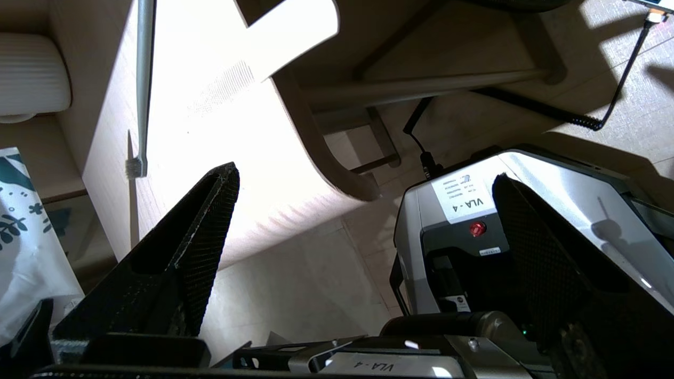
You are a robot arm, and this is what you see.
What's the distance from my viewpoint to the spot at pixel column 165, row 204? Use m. 0.344 m
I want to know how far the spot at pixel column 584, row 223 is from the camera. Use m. 0.543 m
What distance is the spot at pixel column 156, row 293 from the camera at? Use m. 0.067 m
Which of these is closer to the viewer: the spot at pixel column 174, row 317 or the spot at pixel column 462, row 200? the spot at pixel column 174, row 317
